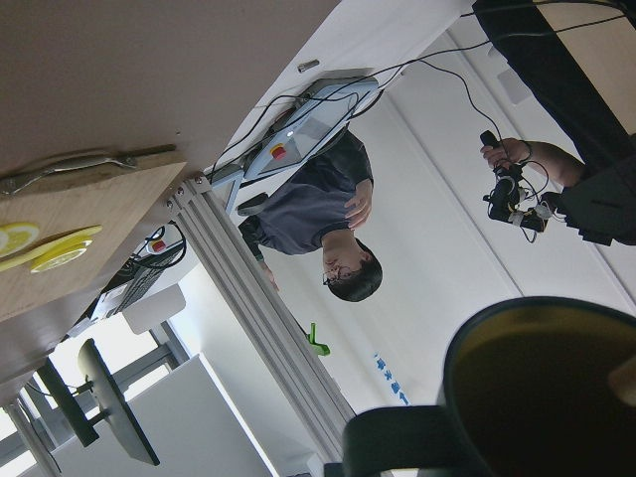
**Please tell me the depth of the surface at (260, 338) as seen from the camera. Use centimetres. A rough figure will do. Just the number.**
56

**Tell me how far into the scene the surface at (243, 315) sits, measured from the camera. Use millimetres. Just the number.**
563

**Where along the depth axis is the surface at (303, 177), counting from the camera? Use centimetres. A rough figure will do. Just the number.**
154

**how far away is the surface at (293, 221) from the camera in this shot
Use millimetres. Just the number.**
1650

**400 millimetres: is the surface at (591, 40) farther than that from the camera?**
yes

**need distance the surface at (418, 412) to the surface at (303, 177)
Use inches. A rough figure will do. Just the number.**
57

